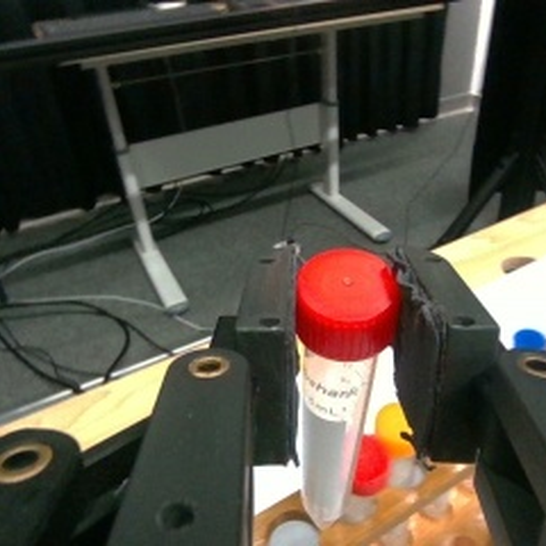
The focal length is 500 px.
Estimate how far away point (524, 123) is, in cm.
144.7
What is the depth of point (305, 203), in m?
2.002
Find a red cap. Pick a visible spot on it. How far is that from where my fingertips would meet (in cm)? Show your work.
Where the fingertips would meet: pixel (340, 306), depth ≈ 11.4 cm
Red cap: pixel (374, 462), depth ≈ 18.5 cm
Forward = object depth − fingertip depth = 18.5 − 11.4 = 7.1 cm
Right of the fingertips ≈ 1.9 cm
Down from the fingertips ≈ 6.3 cm
Straight-line distance = √(forward² + right² + down²) = √(7.1² + 1.9² + 6.3²) = 9.7 cm
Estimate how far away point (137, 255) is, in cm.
176.7
